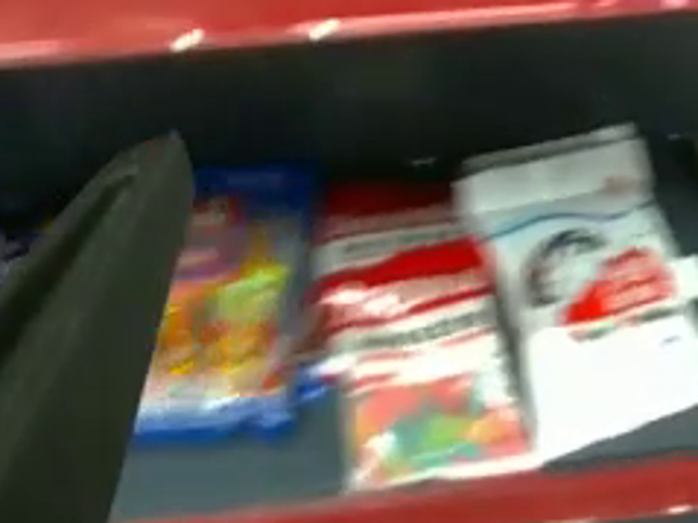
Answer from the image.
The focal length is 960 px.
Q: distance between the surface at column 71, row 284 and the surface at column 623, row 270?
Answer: approximately 594 millimetres
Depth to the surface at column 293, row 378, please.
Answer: approximately 662 millimetres
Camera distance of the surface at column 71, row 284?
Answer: approximately 102 millimetres
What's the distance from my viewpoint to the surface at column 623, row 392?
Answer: approximately 623 millimetres
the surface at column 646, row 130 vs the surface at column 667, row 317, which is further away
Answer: the surface at column 646, row 130
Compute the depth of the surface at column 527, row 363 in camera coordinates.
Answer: approximately 640 millimetres
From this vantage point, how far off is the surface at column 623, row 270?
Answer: approximately 654 millimetres
